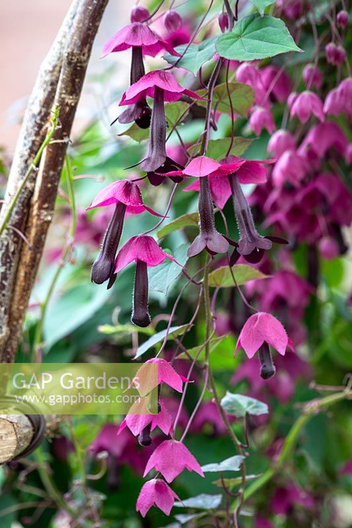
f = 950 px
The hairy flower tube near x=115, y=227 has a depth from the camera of fifty-two centimetres.
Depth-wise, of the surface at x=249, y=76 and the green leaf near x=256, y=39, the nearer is the green leaf near x=256, y=39.
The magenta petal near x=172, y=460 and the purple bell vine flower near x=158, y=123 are nineteen centimetres apart.
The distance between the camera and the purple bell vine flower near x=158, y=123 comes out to fifty-two centimetres.
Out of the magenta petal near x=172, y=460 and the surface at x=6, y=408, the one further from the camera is the surface at x=6, y=408.
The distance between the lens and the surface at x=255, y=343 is fifty-five centimetres.
